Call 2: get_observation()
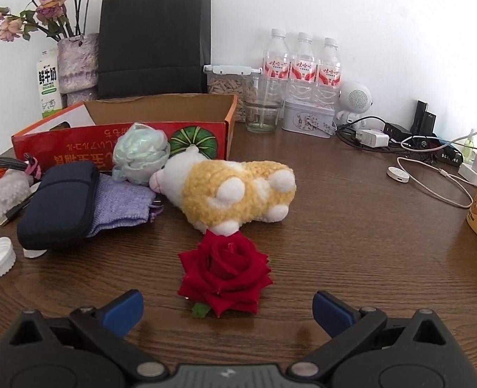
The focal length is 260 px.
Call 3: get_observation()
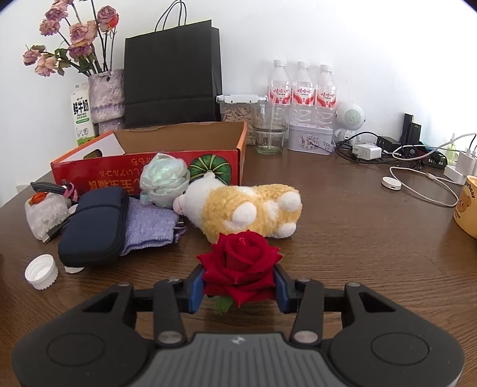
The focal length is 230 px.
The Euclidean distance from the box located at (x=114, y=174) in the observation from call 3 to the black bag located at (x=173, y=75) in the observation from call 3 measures 33.1cm.
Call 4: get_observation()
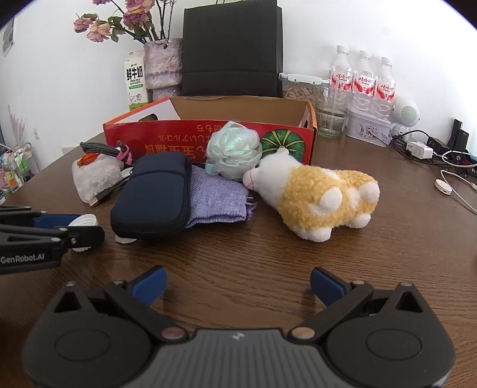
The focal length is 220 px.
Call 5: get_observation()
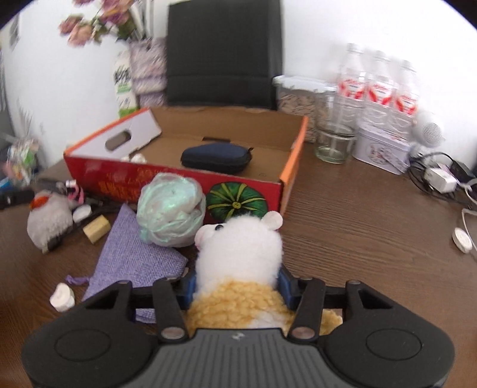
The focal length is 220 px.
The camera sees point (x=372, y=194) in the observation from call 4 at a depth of 17.1cm.
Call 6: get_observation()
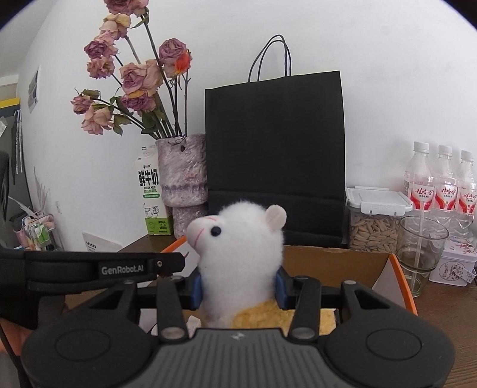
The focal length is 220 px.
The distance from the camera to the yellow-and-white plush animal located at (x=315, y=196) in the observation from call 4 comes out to 15.9cm.
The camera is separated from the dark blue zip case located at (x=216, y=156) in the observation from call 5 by 21.9cm.
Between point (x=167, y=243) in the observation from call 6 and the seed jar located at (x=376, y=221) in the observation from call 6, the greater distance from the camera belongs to point (x=167, y=243) in the observation from call 6.
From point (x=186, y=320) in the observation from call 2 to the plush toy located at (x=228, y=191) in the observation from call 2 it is 9.4cm.
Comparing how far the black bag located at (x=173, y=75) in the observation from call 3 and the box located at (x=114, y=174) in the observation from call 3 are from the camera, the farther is the black bag.
